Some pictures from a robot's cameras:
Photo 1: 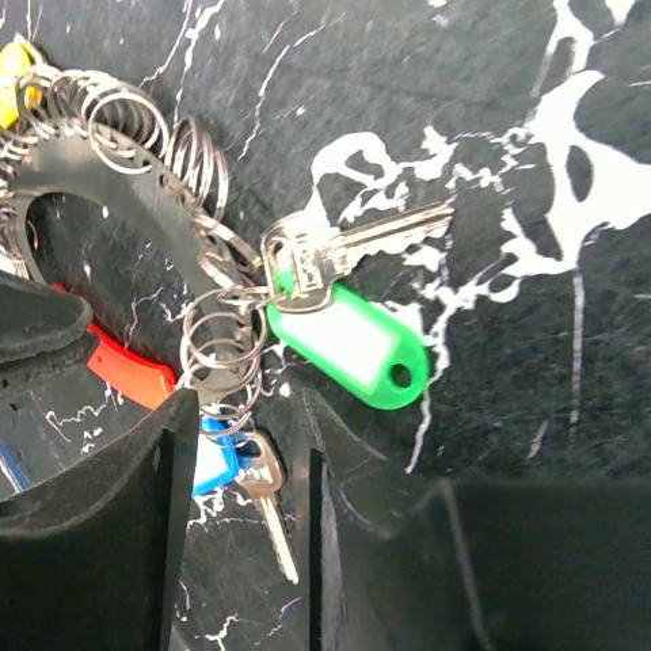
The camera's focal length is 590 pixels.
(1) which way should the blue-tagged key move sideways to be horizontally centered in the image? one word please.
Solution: right
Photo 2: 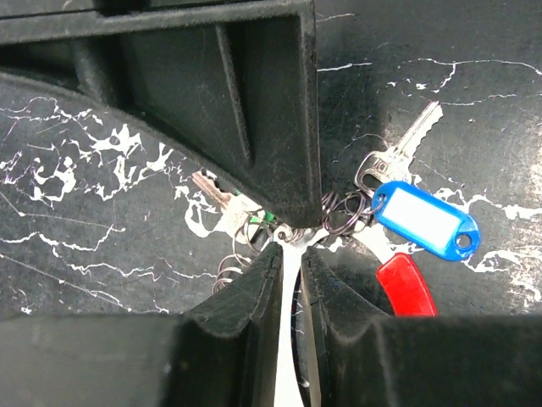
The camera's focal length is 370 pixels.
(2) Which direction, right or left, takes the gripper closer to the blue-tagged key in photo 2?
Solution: right
